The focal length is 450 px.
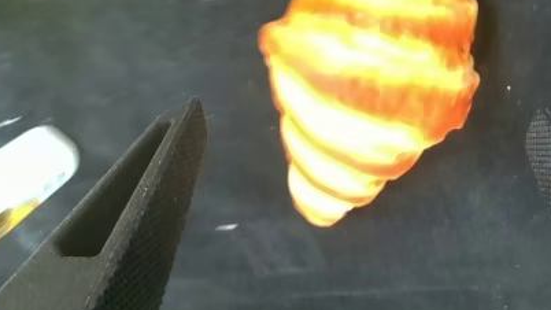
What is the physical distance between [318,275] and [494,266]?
102 mm

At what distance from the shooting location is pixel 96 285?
3.06 inches

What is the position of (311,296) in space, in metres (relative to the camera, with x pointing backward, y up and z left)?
(-0.288, -0.091, -0.024)

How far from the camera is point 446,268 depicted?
0.239 metres

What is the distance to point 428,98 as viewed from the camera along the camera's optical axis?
0.151 meters

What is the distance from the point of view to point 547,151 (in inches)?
4.18

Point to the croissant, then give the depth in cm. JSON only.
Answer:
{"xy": [369, 47], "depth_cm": 14.4}

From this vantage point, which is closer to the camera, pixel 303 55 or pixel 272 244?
pixel 303 55

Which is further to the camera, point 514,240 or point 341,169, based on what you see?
point 514,240

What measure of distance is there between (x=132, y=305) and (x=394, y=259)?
0.189 metres

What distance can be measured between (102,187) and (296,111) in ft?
0.282

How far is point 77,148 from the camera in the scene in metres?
0.277

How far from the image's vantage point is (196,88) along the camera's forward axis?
22.6cm

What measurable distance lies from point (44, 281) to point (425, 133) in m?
0.126

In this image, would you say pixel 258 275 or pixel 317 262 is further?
pixel 258 275

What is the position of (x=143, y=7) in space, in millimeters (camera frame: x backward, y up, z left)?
(-210, 68, 60)

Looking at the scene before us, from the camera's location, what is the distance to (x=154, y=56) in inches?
8.81

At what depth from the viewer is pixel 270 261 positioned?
0.280m
